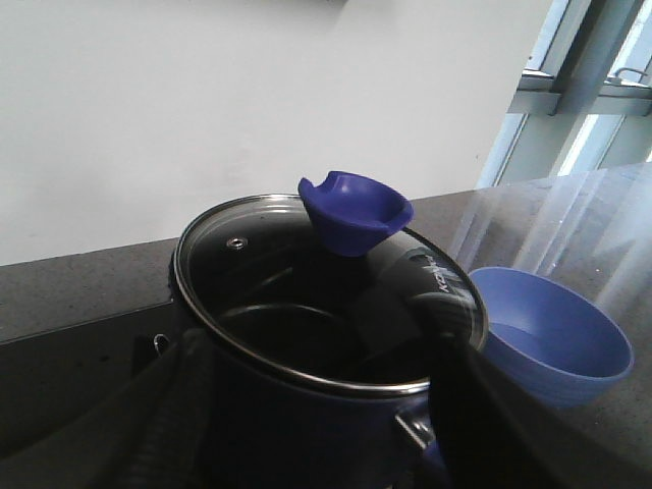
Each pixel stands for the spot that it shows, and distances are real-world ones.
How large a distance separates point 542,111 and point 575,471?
1740mm

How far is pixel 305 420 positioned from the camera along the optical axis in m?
0.212

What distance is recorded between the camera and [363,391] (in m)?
0.202

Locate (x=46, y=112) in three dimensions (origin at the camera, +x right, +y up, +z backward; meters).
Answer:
(-0.216, 0.086, -0.392)

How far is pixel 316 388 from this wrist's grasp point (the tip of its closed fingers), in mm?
89

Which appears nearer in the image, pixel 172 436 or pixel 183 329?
pixel 172 436

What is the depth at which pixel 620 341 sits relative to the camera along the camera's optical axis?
1.462 feet

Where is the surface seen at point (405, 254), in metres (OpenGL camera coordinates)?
(0.049, -0.018, -0.307)

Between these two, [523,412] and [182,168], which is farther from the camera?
[182,168]

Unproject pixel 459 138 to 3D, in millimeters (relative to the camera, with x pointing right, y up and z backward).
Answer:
(205, 132, -773)

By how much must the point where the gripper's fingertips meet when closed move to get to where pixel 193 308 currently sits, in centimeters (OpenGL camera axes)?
(-5.9, -0.5, -10.9)

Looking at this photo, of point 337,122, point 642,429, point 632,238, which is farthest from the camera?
point 632,238

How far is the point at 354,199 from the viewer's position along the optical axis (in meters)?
0.271

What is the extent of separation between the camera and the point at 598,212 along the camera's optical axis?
0.929 meters

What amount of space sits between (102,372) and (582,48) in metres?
1.654

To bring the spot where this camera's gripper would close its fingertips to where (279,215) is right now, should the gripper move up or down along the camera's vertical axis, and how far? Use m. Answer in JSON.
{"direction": "up", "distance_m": 0.039}

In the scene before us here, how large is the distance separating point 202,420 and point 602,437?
43.8 cm

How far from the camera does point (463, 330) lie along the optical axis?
25.2 centimetres

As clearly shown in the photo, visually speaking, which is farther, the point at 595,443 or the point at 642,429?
the point at 642,429

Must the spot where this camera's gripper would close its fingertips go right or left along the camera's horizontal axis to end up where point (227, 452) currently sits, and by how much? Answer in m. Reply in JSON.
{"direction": "left", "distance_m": 0.047}

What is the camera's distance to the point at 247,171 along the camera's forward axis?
54.3cm

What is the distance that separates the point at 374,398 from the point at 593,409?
1.144 ft

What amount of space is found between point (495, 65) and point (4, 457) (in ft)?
2.351

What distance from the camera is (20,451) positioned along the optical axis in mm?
298

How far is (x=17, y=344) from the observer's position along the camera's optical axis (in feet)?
1.189

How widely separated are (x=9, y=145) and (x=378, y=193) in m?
0.295

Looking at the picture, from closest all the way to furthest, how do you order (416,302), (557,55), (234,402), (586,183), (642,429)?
1. (234,402)
2. (416,302)
3. (642,429)
4. (586,183)
5. (557,55)
